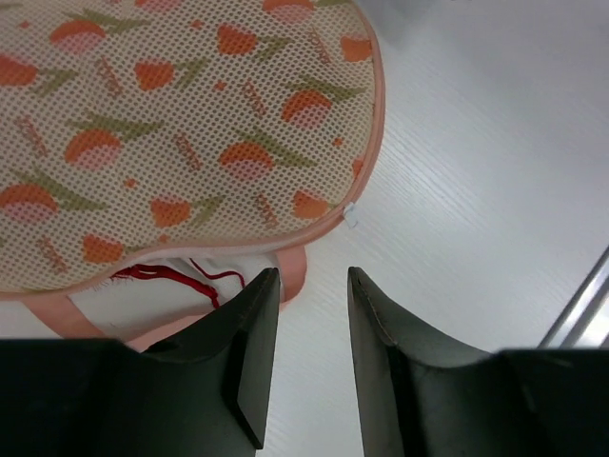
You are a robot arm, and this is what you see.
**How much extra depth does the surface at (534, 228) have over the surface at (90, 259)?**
7.0 centimetres

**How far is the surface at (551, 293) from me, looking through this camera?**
30.5 centimetres

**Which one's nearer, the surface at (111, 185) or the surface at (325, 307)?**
the surface at (111, 185)

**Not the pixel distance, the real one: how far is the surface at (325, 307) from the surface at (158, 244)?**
12.7 centimetres

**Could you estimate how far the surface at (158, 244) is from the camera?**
23.9 centimetres

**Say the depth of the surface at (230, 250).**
24.8 centimetres

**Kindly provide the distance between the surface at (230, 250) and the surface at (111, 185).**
8.3 centimetres

